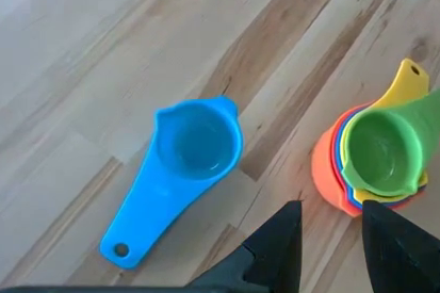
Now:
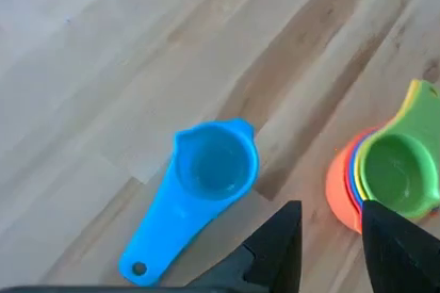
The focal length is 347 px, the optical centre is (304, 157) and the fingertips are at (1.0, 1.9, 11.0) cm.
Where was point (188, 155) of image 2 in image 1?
[169, 134]
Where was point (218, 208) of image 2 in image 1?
[201, 188]
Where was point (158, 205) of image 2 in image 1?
[139, 185]
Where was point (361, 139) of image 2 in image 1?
[348, 117]
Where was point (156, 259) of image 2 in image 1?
[138, 240]
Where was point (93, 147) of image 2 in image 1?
[69, 126]
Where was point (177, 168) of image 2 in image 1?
[158, 148]
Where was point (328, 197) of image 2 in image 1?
[314, 176]
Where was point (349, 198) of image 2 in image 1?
[336, 178]
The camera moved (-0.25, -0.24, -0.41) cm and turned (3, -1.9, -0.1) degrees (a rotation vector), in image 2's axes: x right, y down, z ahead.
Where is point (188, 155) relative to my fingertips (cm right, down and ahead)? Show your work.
Same point in image 1: (169, 134)
Lens distortion: small
Corrected for the turn = (169, 134) rotated by (-3, 1.9, 0.1) degrees = (182, 152)
Parallax in x = 182 - 188 = -6 px, too small to triangulate
Estimated depth ≈ 26.2 cm
Right of the camera ≈ -8.9 cm
Down from the camera ≈ -0.1 cm
Offset = (right, down, depth) - fingertips = (-8.9, -0.1, 26.2) - (1.0, 1.9, 11.0) = (-9.9, -2.0, 15.2) cm
Between the fingers? no
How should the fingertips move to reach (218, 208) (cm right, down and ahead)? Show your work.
Same point in image 1: (201, 188)
Lens distortion: small
Corrected for the turn = (201, 188) rotated by (-3, 1.9, 0.1) degrees = (213, 206)
Parallax in x = 213 - 218 = -5 px, too small to triangulate
Estimated depth ≈ 25.0 cm
Right of the camera = (x - centre x) · depth / focal length = (218 - 304) · 25.0 / 347 = -6.2 cm
Down from the camera = (y - centre y) · depth / focal length = (208 - 157) · 25.0 / 347 = 3.7 cm
Offset = (right, down, depth) - fingertips = (-6.2, 3.7, 25.0) - (1.0, 1.9, 11.0) = (-7.2, 1.8, 14.0) cm
Between the fingers? no
